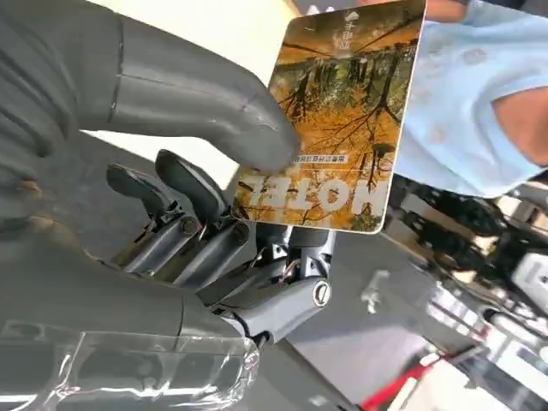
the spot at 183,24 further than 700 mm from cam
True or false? False.
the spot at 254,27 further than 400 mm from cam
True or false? True.
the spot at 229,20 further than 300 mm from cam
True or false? True.
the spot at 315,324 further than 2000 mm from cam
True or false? True.
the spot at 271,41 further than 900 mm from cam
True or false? False.
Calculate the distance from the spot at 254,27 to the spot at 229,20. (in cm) Approx. 4.3 cm.
